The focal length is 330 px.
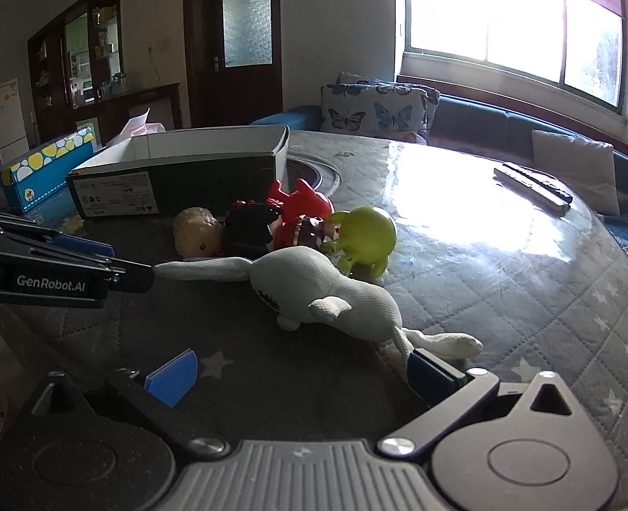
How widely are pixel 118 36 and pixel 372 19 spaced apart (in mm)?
2355

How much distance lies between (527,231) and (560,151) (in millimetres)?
1656

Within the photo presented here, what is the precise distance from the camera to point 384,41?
1.71 metres

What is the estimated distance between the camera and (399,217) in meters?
0.36

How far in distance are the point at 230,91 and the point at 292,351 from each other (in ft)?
8.87

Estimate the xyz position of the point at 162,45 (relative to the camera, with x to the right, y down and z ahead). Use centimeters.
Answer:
(-126.4, -182.3, 213.5)

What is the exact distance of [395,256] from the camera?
0.29 m

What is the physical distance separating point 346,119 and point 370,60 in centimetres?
56.2

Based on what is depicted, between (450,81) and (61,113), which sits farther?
(61,113)

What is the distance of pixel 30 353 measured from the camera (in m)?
0.18

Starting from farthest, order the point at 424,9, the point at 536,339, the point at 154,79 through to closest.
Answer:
1. the point at 154,79
2. the point at 424,9
3. the point at 536,339

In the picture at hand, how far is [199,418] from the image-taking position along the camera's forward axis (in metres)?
0.16

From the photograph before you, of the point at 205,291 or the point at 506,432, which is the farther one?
the point at 205,291

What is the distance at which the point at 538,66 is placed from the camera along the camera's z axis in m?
1.87

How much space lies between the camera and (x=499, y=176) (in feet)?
1.71

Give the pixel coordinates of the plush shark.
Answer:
(324,293)

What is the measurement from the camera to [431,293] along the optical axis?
0.822ft

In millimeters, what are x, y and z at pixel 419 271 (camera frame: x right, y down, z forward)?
(93, 13, 276)
